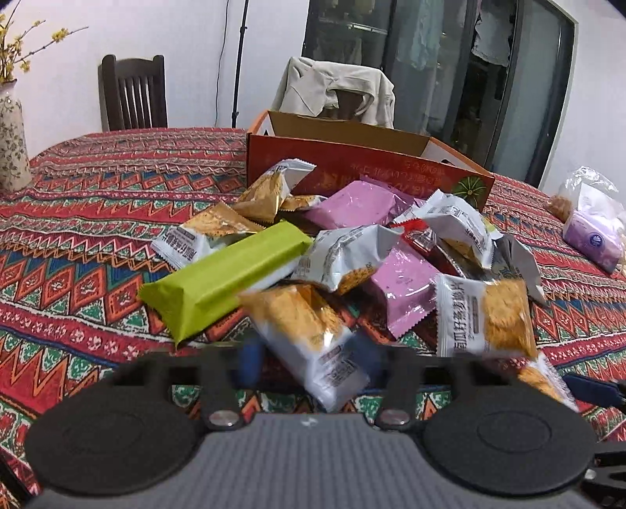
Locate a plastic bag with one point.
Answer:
[587,176]

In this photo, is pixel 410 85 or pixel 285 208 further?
pixel 410 85

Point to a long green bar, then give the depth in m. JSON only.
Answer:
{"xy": [223, 278], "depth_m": 0.176}

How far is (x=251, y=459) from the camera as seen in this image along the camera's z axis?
4.7 cm

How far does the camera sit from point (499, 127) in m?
1.87

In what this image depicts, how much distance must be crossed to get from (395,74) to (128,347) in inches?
93.41

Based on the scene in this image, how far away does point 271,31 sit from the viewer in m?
1.38

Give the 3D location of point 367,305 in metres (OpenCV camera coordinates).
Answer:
(0.041, 0.032, 0.205)

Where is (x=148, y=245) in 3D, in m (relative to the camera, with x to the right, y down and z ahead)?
(-0.141, -0.013, 0.227)

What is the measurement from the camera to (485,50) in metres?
1.94

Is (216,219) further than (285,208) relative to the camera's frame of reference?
No

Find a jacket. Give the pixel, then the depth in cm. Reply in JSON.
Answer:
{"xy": [337, 86], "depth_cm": 111.4}

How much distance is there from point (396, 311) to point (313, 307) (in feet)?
0.23

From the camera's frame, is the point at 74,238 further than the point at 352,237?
Yes

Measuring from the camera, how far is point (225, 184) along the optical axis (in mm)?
347

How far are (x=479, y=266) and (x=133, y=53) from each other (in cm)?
112.6

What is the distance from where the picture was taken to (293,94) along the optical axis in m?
1.12

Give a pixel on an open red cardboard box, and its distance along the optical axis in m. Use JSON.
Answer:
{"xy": [352, 165], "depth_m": 0.321}

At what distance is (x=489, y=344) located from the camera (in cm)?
15.4

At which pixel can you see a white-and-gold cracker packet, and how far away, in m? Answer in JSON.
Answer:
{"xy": [309, 337], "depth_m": 0.129}

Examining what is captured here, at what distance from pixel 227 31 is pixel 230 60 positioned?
197 mm

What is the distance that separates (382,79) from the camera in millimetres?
1091
